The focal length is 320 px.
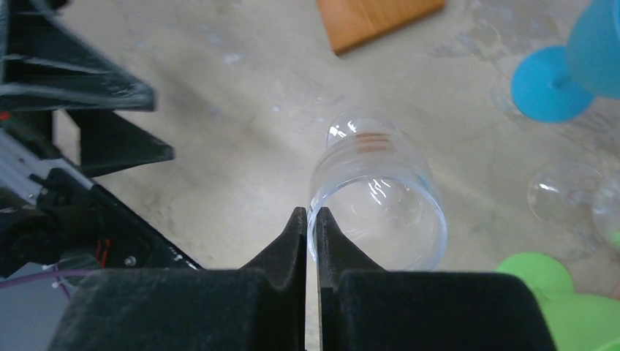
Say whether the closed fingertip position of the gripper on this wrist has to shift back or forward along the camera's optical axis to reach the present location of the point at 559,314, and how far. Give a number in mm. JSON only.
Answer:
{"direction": "forward", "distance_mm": 65}

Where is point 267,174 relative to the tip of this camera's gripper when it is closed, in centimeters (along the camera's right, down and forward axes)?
(-5.7, -2.3, 23.5)

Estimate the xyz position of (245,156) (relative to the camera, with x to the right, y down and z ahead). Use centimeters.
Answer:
(-8.7, -3.0, 39.1)

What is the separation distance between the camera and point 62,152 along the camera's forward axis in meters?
0.462

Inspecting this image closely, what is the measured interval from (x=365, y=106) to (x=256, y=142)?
0.450 ft

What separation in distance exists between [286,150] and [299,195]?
2.20 inches

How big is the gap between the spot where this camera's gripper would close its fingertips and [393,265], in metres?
0.049

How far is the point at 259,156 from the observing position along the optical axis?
0.386 metres

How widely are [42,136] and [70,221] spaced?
0.201 meters

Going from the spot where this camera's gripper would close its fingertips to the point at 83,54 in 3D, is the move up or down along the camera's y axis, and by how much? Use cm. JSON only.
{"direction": "up", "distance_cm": 9.9}

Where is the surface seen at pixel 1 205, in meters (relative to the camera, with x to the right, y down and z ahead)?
(-0.327, 0.026, 0.327)

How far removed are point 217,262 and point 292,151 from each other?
0.575ft

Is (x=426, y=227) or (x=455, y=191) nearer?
(x=426, y=227)

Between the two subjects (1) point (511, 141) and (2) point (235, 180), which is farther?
(2) point (235, 180)

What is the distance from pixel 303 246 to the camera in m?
0.096

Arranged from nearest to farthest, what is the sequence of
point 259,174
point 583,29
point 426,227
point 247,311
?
point 247,311, point 426,227, point 583,29, point 259,174

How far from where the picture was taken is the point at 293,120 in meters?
0.373

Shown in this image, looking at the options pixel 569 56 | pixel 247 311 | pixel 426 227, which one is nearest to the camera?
pixel 247 311

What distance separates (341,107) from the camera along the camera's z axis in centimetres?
35.9

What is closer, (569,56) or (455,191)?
(569,56)

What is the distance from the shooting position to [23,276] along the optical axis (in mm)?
475

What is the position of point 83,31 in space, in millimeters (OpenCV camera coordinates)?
(-328, -212, 443)

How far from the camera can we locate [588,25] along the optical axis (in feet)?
0.609

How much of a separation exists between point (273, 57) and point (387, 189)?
0.886ft

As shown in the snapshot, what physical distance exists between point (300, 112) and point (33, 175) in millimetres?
427

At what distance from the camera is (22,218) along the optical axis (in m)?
0.324

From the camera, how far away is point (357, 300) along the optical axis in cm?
3.3
